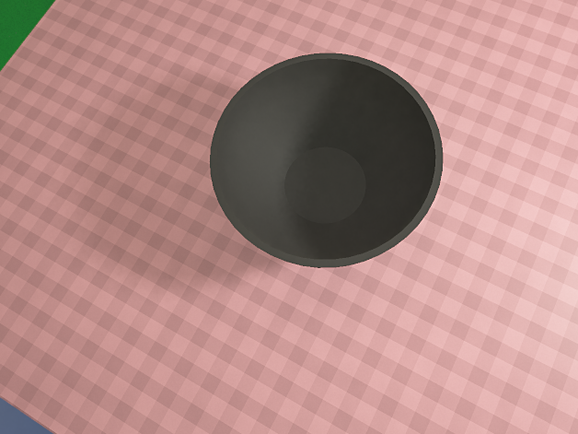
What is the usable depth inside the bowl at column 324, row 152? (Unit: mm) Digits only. 56
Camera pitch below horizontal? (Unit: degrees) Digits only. 72
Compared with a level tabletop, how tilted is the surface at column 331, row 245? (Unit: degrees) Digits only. 50
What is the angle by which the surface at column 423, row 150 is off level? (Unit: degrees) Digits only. 69
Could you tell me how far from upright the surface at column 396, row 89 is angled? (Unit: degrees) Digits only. 11
